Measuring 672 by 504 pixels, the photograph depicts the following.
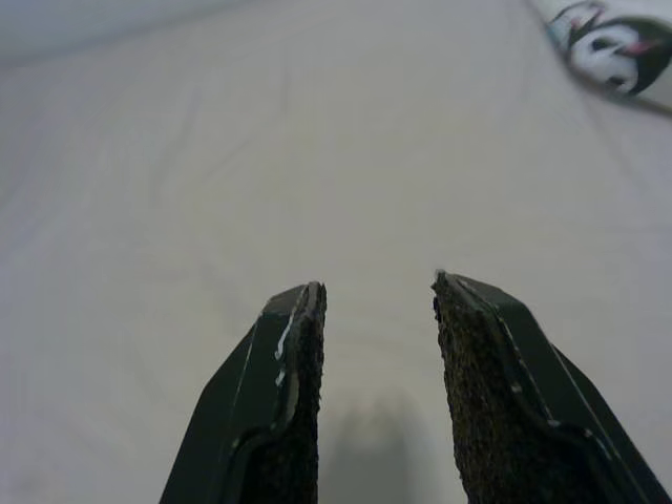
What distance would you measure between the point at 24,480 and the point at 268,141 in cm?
38.8

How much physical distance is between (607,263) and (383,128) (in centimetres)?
25.8

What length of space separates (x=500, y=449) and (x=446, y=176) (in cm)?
36.2

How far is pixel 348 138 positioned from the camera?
18.48 inches

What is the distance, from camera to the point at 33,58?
34.51 inches

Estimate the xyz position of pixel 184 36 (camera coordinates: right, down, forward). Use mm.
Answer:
(-291, -432, 813)

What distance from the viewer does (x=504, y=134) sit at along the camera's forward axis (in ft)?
1.38

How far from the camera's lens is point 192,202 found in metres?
0.47

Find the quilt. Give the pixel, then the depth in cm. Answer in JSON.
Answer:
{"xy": [614, 47], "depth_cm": 39.7}

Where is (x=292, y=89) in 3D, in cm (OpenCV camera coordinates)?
(-5.6, -22.4, 55.9)

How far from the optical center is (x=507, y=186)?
0.38 metres

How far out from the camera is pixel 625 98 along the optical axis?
41.0cm

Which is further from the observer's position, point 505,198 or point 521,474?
point 505,198

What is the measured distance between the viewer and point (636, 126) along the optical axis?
389 mm

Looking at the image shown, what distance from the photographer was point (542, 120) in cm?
42.1

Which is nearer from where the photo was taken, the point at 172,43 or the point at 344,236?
the point at 344,236

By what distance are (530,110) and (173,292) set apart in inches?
15.78

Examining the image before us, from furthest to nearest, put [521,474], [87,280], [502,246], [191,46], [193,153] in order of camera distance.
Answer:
[191,46]
[193,153]
[87,280]
[502,246]
[521,474]
